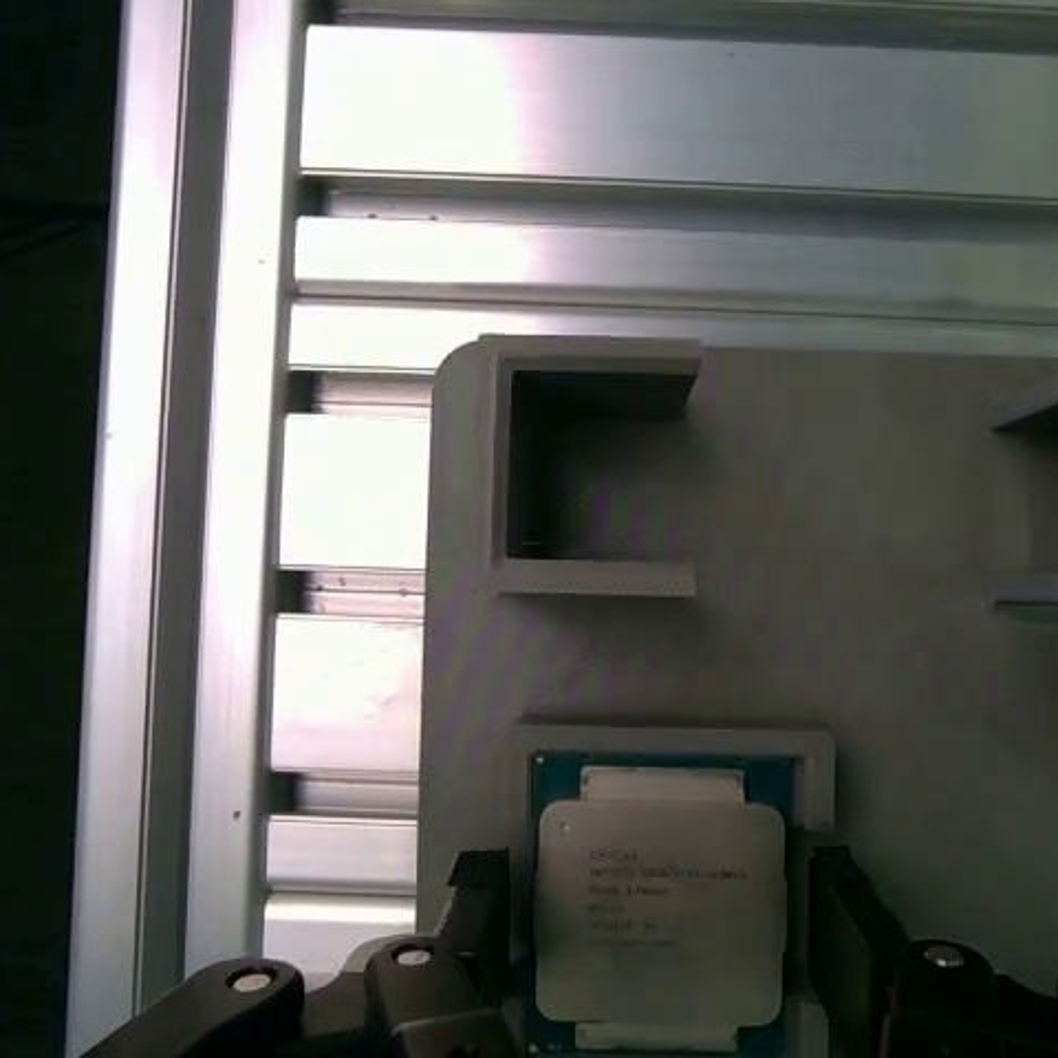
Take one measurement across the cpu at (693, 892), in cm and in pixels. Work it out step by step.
Actual size ≈ 4.3 cm
Edges: (535, 889), (788, 895)
Size in the image = sqrt((788 - 535)^2 + (895 - 889)^2) = 253 px
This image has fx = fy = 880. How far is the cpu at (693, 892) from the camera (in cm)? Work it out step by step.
Distance = focal length * actual size / size in the image = 880 * 4.3 / 253 = 15.0 cm
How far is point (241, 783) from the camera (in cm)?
17.3
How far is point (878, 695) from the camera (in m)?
0.167
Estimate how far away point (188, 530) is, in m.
0.175
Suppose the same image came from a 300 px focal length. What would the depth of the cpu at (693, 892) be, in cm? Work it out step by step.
Distance = focal length * actual size / size in the image = 300 * 4.3 / 253 = 5.1 cm
